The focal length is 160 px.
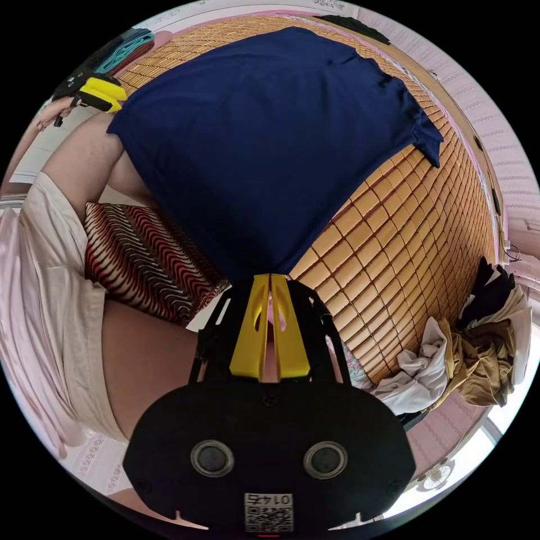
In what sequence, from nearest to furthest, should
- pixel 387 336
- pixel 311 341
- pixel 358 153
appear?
pixel 311 341, pixel 358 153, pixel 387 336

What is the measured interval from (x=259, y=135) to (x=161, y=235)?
11.12 inches

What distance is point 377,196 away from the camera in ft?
0.56

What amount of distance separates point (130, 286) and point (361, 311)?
0.33m

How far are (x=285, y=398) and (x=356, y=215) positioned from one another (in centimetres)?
20.4

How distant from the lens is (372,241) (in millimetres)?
181

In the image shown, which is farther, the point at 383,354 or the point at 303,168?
the point at 383,354

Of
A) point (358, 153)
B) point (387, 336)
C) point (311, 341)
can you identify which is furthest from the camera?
point (387, 336)

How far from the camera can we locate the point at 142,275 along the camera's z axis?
196 mm

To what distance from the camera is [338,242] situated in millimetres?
179

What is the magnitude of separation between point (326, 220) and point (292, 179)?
0.209 ft

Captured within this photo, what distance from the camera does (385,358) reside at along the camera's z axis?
21.8cm

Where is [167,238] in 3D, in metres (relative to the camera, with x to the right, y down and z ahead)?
(-0.235, -0.085, 0.309)

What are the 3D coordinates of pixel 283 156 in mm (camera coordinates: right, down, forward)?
(14, -144, 159)

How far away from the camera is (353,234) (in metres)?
0.18

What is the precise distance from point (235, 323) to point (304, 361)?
0.126 ft

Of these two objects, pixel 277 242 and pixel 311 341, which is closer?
pixel 311 341

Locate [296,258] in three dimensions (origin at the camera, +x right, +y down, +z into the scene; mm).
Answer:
(28, -20, 176)

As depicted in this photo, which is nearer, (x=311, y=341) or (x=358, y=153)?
(x=311, y=341)

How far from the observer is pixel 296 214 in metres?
0.17

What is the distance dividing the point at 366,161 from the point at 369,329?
24.3 centimetres

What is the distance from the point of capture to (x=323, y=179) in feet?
0.55

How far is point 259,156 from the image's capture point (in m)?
0.16
